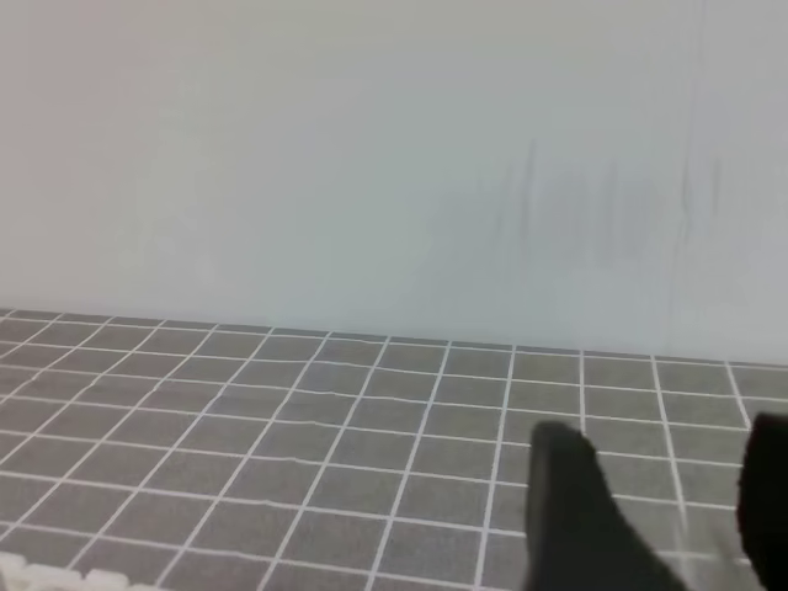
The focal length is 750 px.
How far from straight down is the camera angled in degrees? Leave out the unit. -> 68
